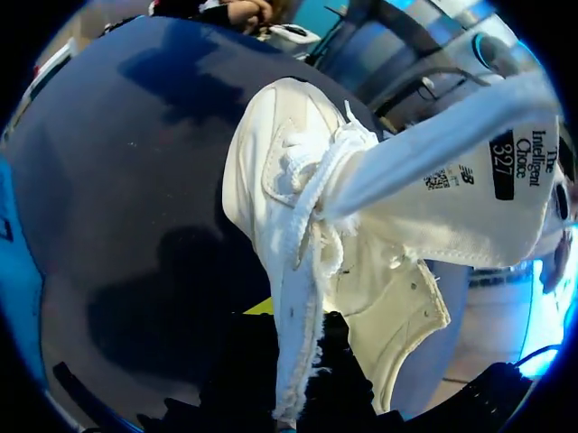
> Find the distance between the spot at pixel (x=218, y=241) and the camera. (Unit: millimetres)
195 millimeters.
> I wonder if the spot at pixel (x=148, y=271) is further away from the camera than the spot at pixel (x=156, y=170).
No.
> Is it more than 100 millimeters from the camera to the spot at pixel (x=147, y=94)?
Yes.
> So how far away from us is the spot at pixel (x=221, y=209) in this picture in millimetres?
204 millimeters.
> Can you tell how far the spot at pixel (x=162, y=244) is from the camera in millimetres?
171 millimeters.
